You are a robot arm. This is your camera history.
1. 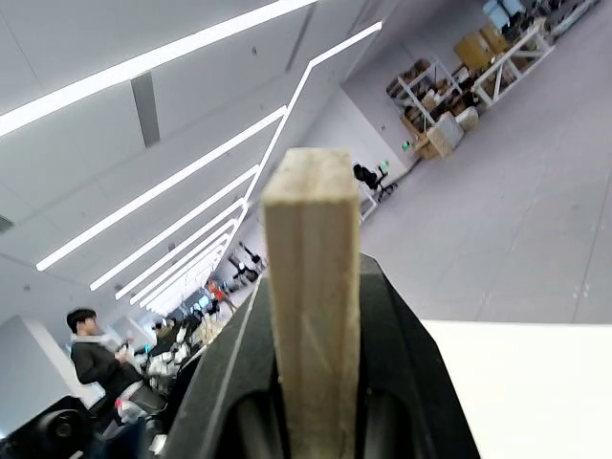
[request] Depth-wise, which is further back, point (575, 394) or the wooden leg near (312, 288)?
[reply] point (575, 394)
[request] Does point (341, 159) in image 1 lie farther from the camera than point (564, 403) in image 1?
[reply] No.
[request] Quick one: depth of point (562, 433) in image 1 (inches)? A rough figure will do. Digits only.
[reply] 13
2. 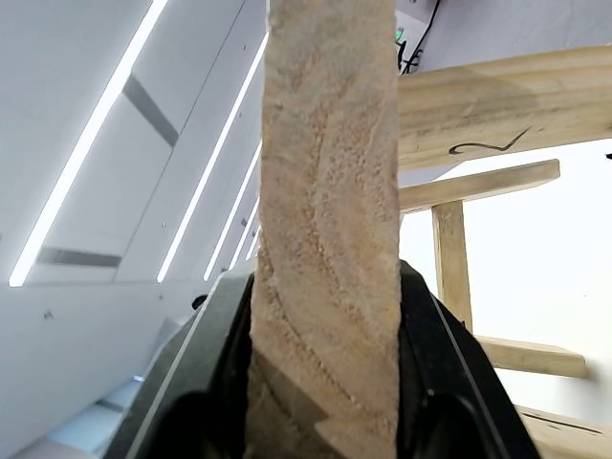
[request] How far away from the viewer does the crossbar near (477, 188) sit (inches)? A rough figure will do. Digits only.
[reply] 7
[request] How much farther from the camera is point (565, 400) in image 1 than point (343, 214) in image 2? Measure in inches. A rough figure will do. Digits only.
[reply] 12
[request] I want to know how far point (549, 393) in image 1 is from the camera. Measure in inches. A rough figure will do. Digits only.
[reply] 15
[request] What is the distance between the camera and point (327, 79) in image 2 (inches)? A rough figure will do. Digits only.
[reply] 3
